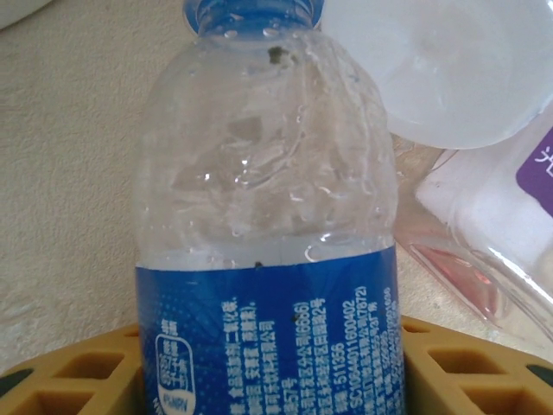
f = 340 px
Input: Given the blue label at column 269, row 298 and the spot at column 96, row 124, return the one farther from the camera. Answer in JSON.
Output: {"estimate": "spot at column 96, row 124"}
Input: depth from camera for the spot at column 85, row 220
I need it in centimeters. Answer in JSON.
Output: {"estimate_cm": 9.9}
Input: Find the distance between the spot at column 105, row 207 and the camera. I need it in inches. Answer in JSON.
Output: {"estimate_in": 3.9}
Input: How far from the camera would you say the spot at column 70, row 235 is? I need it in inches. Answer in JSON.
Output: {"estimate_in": 3.9}
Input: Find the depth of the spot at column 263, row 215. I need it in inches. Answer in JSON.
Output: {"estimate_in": 2.4}
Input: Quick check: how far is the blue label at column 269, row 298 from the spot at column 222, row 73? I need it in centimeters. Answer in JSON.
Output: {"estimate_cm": 4.7}
